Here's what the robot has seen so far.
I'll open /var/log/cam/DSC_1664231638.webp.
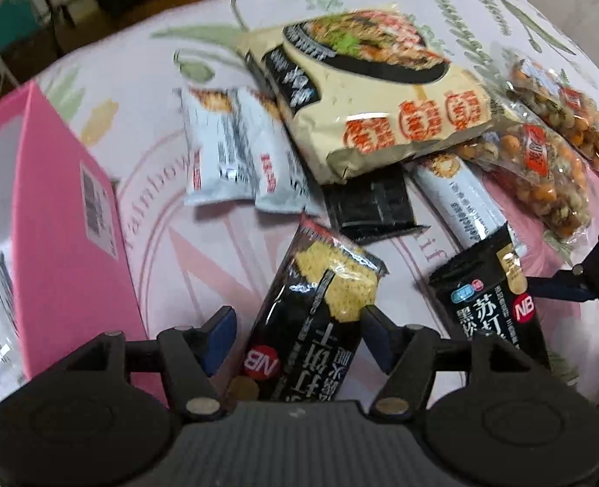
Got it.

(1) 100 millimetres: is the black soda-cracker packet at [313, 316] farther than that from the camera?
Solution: yes
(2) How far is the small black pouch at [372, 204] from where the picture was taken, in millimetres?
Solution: 187 millimetres
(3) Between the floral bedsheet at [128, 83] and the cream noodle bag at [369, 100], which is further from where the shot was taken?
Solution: the floral bedsheet
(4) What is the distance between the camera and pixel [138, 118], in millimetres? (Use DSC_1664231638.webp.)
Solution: 220 millimetres
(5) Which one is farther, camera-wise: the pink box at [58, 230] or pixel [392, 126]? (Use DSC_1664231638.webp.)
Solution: pixel [392, 126]
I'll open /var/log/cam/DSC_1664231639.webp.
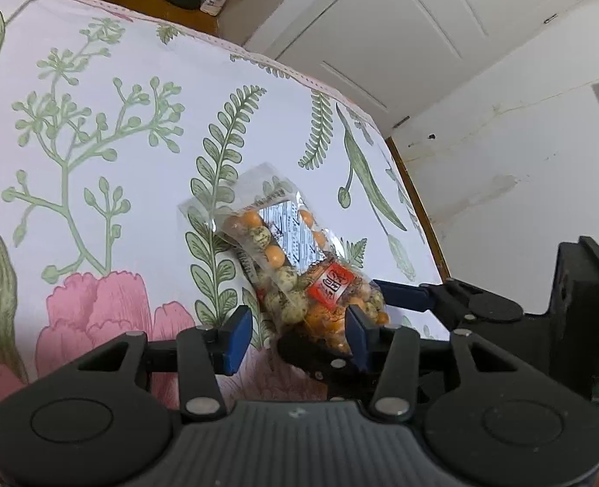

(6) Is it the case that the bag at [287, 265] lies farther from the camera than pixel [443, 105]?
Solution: no
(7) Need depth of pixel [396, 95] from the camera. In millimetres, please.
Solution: 1422 millimetres
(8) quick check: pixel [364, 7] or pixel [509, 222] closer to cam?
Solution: pixel [364, 7]
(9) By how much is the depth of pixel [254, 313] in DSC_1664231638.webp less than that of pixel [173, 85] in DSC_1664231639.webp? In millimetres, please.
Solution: 51 millimetres
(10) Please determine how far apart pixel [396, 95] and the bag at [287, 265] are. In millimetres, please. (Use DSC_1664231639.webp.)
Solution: 1511 millimetres
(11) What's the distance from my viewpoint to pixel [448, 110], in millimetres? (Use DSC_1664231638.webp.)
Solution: 158 millimetres
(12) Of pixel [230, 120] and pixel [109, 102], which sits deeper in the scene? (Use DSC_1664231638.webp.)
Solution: pixel [109, 102]
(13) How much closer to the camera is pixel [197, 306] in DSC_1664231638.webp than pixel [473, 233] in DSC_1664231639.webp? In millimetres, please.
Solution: 1181 millimetres
